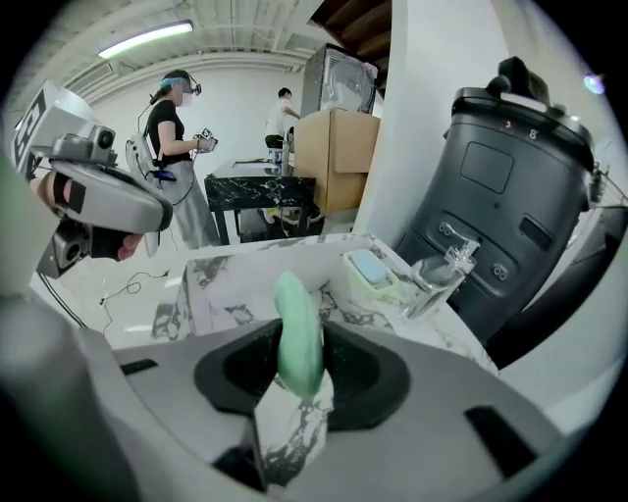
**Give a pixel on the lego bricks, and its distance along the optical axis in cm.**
No lego bricks in this image.

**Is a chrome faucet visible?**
Yes.

